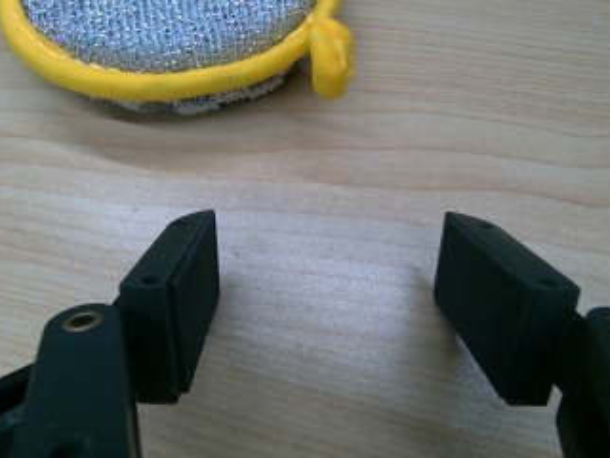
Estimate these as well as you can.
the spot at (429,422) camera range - 0.095 meters
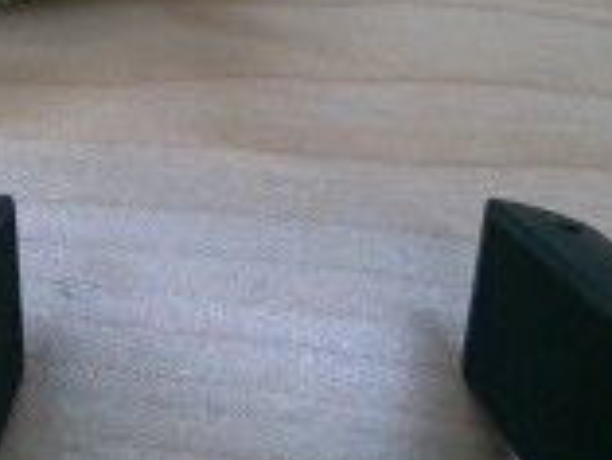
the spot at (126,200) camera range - 0.118 meters
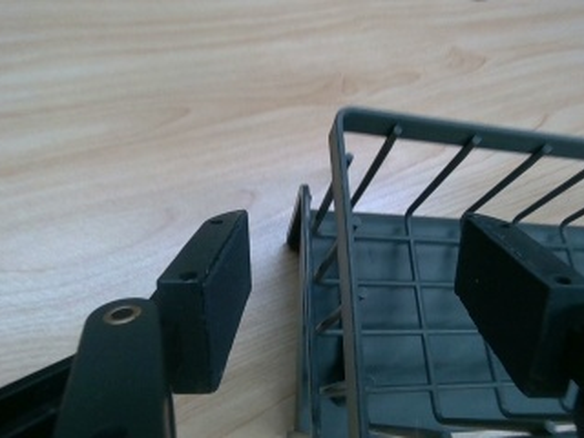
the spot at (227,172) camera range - 0.217 meters
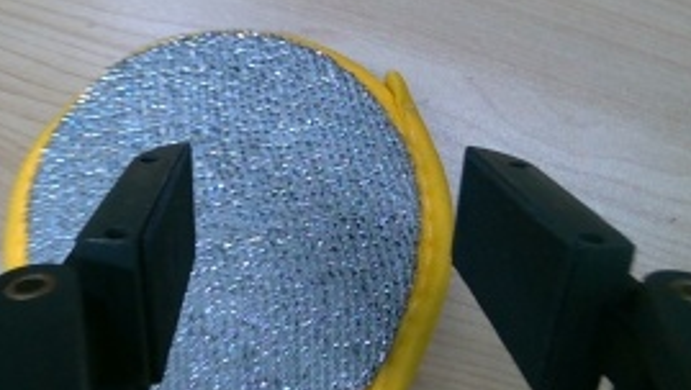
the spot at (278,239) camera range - 0.138 meters
